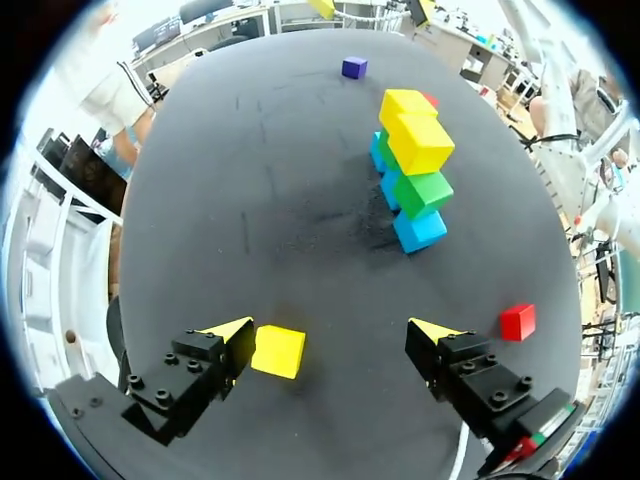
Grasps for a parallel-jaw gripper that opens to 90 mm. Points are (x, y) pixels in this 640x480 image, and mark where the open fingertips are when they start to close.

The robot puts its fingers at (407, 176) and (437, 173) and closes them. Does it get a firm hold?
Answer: No

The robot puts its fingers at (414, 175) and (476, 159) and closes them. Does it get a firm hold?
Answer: No

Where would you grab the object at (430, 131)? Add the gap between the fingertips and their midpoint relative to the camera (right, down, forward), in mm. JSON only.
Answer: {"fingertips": [[357, 143], [466, 181]], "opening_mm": 89, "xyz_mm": [63, -60, 135]}

